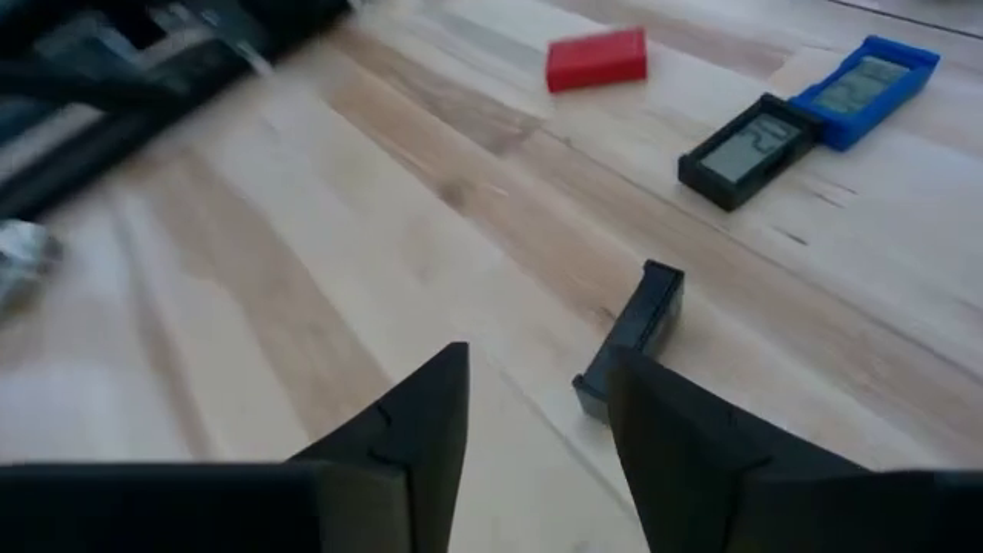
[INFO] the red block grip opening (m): 0.032
